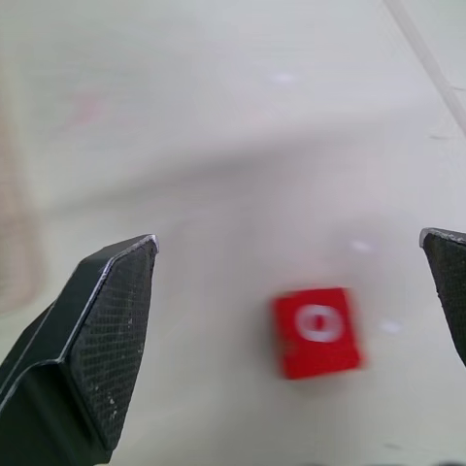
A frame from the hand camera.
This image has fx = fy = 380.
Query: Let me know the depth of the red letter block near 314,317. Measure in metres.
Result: About 0.131 metres.
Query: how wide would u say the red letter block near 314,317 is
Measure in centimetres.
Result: Best guess: 2.5 centimetres.
